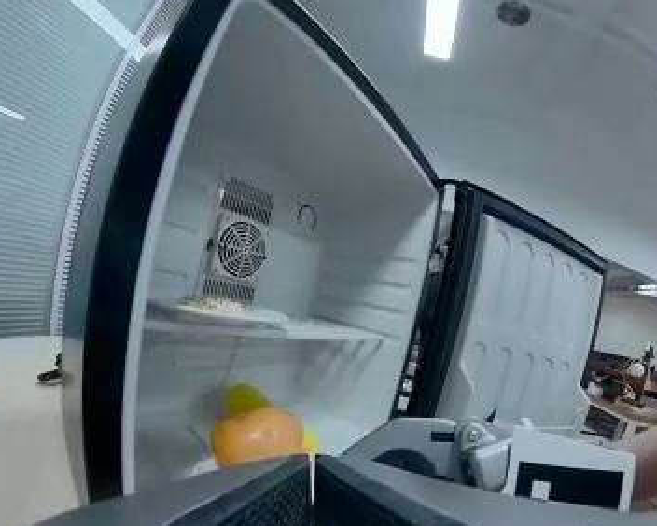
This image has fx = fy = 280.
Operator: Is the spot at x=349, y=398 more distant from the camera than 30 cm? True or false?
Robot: True.
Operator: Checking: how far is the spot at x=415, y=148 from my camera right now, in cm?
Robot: 34.7 cm.
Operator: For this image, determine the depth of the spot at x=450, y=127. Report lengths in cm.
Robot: 258.6 cm.
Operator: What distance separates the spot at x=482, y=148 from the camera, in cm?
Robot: 251.3 cm.
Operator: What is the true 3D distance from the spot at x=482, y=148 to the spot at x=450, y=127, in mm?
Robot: 355 mm.
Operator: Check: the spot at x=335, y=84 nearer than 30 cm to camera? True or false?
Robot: True.
